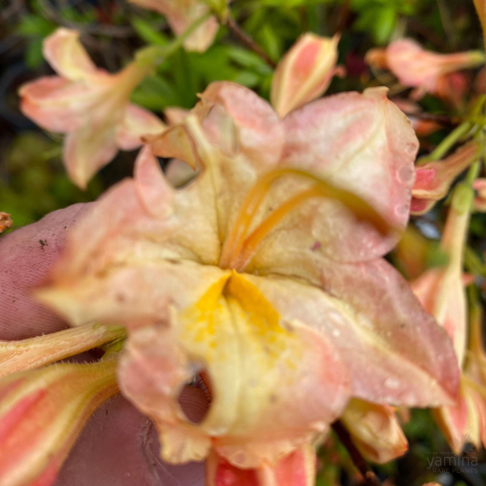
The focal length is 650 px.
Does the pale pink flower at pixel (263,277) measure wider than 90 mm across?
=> no
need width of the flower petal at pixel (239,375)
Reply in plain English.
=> Around 29 mm, I'd say.
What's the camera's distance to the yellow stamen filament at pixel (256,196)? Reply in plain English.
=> Depth: 93 mm.
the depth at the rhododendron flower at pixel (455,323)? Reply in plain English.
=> Approximately 139 mm.
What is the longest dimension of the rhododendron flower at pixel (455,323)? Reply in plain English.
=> Best guess, 58 mm.
